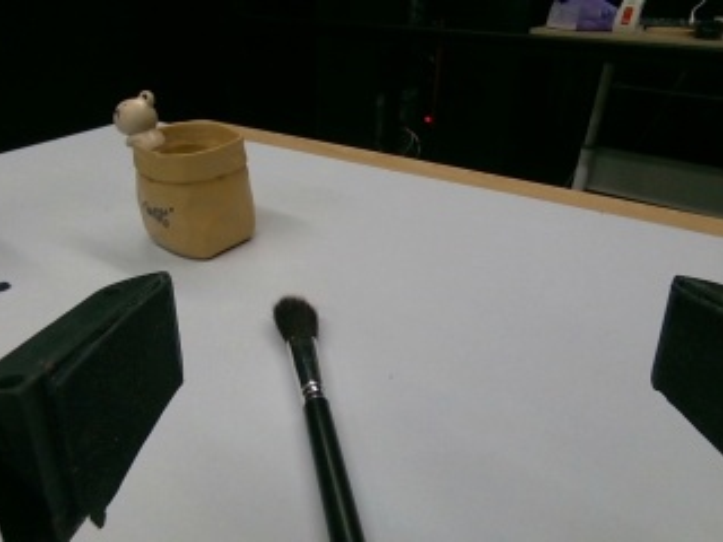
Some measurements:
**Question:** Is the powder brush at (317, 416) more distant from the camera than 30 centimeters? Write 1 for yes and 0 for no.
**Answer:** 0

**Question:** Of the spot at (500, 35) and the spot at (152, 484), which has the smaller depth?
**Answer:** the spot at (152, 484)

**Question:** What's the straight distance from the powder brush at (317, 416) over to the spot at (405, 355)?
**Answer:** 6.7 centimeters

